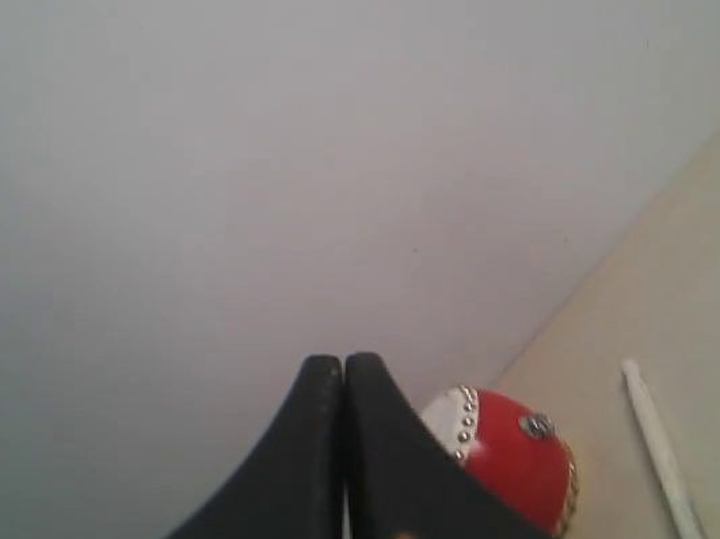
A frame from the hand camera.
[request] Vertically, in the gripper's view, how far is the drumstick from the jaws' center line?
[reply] Shift 21.1 cm down to line up.
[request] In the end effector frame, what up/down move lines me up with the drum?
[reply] Looks like 26.2 cm down.
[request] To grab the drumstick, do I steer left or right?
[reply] I'd say right.
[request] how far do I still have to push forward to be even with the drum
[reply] It's 30.1 cm.
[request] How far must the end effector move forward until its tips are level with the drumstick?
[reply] 23.3 cm ahead.
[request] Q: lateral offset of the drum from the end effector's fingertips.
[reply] It's 13.9 cm right.
